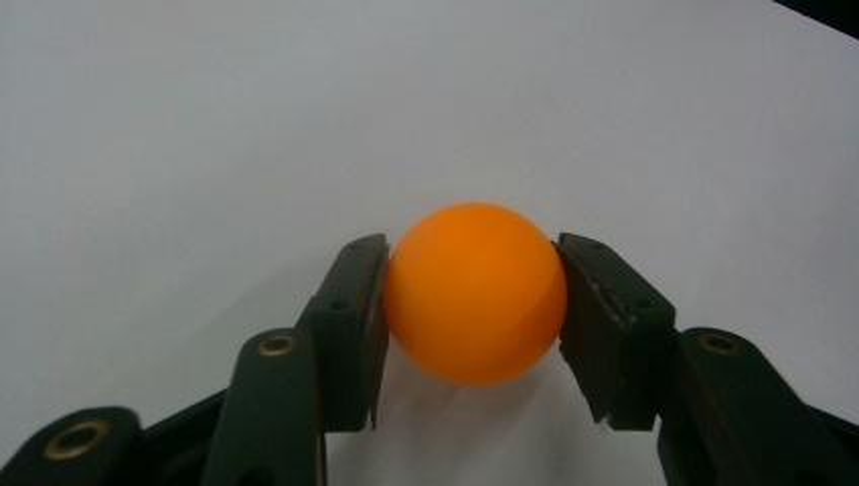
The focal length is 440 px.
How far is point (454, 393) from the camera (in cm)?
11.5
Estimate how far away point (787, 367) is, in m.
0.133
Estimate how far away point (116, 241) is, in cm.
12.4
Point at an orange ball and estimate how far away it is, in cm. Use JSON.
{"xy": [475, 284], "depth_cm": 7.0}
